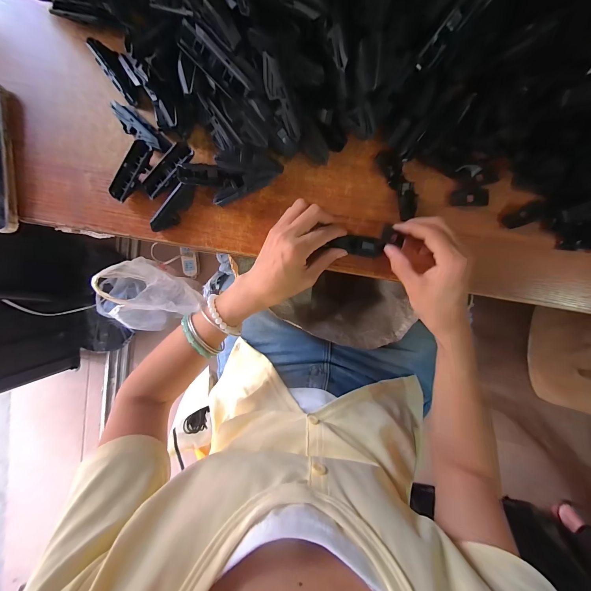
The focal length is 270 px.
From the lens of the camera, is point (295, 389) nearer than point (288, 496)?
No

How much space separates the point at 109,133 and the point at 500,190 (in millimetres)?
459

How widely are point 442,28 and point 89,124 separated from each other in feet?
1.28

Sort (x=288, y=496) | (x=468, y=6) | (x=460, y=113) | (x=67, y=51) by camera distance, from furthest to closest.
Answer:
(x=67, y=51) > (x=460, y=113) > (x=468, y=6) > (x=288, y=496)

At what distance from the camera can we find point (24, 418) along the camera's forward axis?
1079mm

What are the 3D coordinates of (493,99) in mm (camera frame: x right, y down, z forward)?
(197, -195, 267)

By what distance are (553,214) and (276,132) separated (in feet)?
1.00

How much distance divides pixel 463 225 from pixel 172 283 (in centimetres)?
65.4

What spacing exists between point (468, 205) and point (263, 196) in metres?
0.23

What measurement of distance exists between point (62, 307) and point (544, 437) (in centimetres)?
178.3

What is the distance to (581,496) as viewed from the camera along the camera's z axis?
926 mm

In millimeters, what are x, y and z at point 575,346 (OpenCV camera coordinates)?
(648, 119, 622)

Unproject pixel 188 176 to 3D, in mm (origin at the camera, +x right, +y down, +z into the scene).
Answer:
(-119, -132, 299)

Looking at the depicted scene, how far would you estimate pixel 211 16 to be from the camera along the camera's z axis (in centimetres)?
22.2

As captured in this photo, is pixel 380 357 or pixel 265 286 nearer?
pixel 265 286

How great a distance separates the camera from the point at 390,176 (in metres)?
0.30

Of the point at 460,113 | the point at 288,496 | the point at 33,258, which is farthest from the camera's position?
the point at 33,258

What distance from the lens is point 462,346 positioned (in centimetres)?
27.0

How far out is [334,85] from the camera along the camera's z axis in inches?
9.86

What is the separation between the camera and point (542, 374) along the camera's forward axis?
772mm

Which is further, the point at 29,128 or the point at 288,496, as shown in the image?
the point at 29,128

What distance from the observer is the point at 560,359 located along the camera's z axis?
0.67 m

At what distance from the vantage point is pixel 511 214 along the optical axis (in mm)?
300
